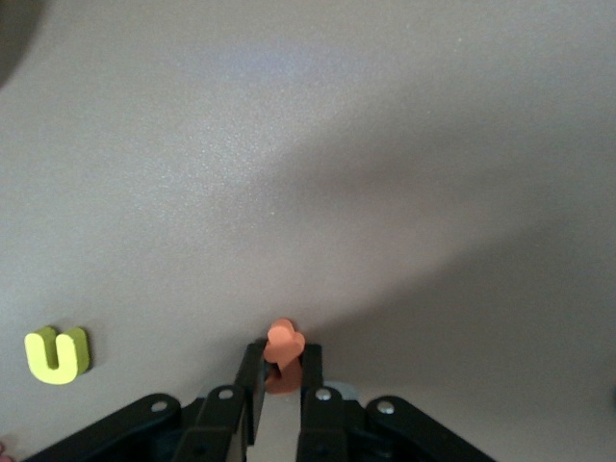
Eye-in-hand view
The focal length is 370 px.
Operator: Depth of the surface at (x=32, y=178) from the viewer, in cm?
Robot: 15.6 cm
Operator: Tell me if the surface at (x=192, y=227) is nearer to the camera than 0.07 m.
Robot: no
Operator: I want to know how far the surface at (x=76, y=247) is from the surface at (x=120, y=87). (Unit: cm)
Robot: 7.0 cm
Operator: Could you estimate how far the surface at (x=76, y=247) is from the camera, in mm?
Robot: 159 mm
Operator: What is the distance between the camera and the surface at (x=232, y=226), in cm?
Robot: 15.0 cm
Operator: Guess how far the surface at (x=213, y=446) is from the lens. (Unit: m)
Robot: 0.089 m
